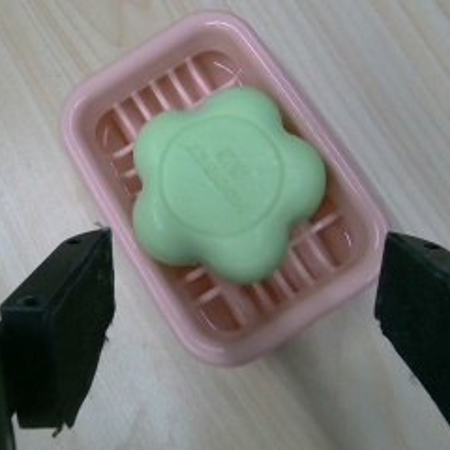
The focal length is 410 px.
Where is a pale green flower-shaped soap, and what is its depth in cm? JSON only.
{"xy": [231, 173], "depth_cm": 12.6}
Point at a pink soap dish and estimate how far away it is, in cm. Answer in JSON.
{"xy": [231, 319], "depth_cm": 15.4}
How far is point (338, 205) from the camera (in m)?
0.153
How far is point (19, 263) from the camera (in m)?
0.185
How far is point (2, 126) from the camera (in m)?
0.195
